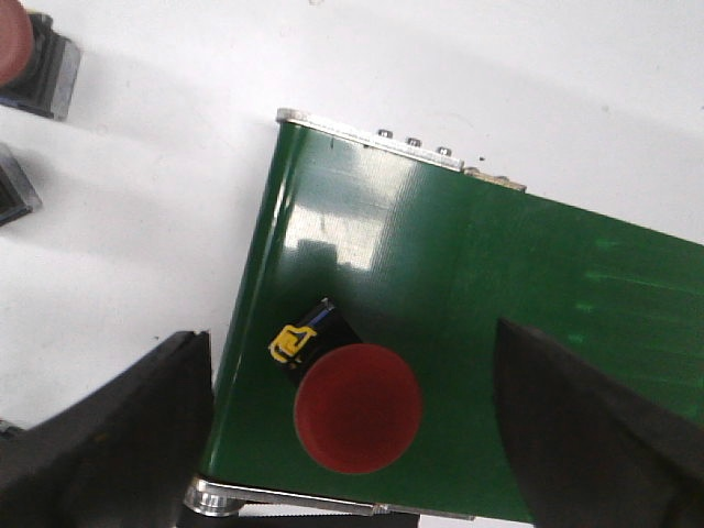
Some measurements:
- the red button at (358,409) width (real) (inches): 1.6
